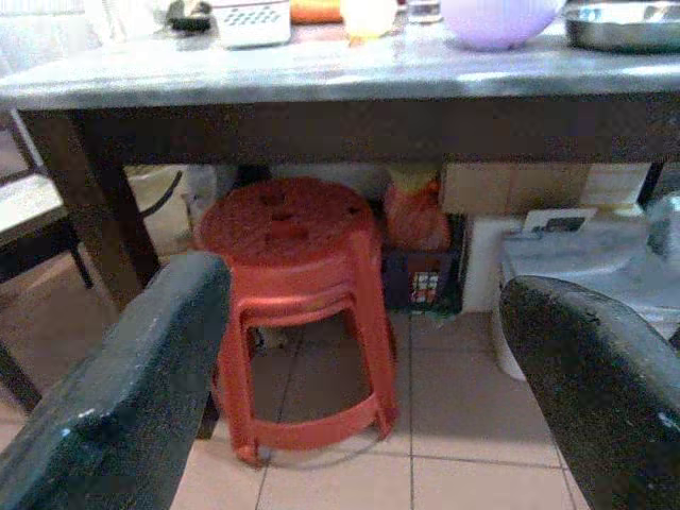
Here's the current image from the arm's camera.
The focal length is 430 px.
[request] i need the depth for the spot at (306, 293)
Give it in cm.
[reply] 62.7 cm
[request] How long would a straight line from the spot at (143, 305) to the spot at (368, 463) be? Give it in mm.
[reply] 880 mm
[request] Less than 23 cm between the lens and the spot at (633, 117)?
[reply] no
